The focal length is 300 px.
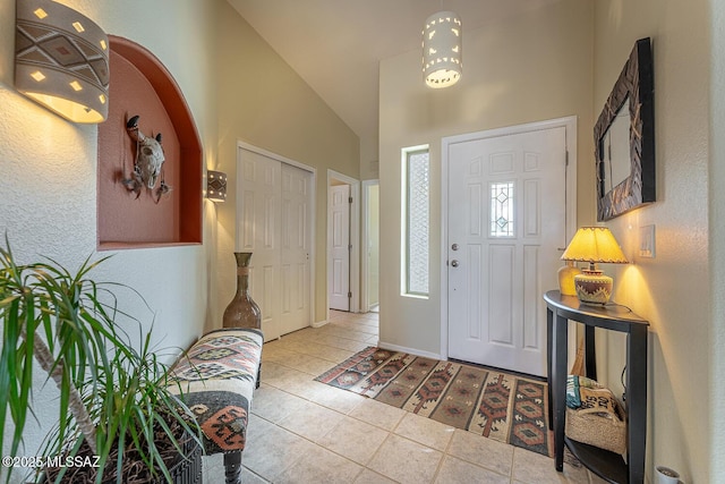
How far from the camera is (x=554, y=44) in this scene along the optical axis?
7.32ft

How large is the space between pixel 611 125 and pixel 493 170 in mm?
915

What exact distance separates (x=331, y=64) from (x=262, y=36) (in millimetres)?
728

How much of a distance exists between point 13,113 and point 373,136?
3935 millimetres

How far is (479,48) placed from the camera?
2.48 metres

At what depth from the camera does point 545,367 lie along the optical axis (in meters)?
2.28

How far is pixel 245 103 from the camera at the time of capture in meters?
2.81

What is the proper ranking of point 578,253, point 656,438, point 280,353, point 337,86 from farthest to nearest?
point 337,86, point 280,353, point 578,253, point 656,438

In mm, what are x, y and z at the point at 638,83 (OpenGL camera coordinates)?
(1056, 607, -1136)

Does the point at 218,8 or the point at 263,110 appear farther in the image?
the point at 263,110

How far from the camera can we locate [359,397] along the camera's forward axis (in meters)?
2.04

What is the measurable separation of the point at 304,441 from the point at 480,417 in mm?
1051

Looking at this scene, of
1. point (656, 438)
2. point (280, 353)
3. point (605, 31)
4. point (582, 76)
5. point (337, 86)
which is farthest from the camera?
point (337, 86)

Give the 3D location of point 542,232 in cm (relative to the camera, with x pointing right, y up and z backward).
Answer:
(139, 7, -229)

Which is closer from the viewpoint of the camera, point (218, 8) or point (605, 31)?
point (605, 31)

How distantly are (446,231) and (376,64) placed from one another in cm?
192

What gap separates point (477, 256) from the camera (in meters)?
2.52

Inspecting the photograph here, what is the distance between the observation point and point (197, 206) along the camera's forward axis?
2.15 meters

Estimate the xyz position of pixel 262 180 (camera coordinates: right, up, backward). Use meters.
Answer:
(-1.03, 0.63, -3.04)

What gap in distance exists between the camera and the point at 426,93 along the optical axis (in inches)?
107

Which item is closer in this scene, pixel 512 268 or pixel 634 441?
pixel 634 441

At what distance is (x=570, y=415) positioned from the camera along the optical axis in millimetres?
1359

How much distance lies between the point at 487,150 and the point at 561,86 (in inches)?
25.5
